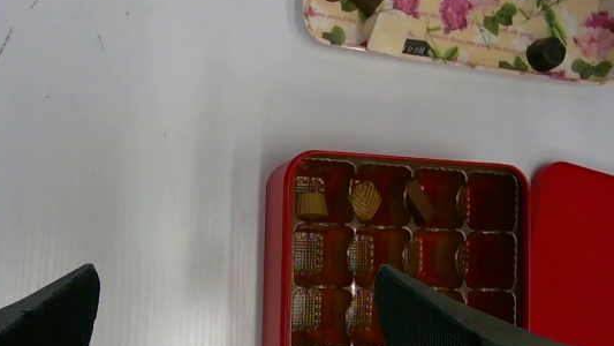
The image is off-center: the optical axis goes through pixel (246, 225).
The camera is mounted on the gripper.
Query: the fingertips are the origin. camera axes are x right, y down, z forward. where is the red lid, in centimetres?
Result: (28.6, 2.5, 23.9)
